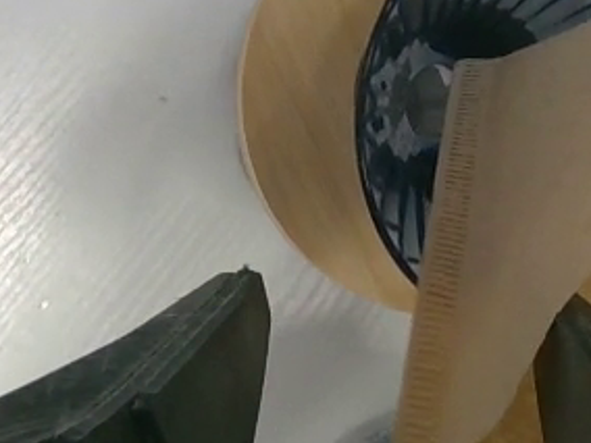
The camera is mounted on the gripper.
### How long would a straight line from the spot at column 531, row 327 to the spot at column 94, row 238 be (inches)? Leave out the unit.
7.8

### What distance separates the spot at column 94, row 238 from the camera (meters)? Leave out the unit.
0.294

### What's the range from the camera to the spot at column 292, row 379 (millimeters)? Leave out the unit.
315

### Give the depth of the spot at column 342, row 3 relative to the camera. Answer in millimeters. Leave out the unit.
210

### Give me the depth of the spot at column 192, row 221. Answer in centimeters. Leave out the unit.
30.1

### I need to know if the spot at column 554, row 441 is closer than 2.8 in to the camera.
No.

